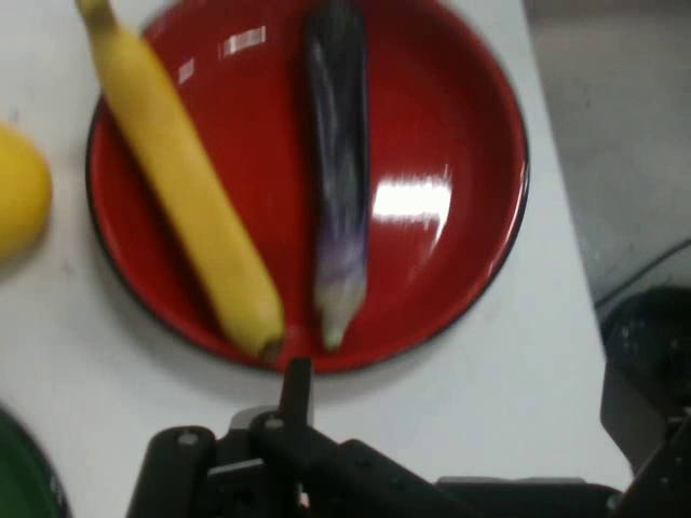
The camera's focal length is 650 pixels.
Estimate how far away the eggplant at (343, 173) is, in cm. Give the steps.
Actual size ≈ 3.0 cm
Opposite edges: (316, 175), (369, 173)
Size in pixels = sqrt((369 - 316)^2 + (175 - 173)^2) = 53 px
Depth = focal length * actual size / size in pixels = 650 * 3.0 / 53 = 36.8 cm
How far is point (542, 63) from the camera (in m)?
1.084
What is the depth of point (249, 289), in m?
0.323
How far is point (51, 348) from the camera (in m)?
0.363
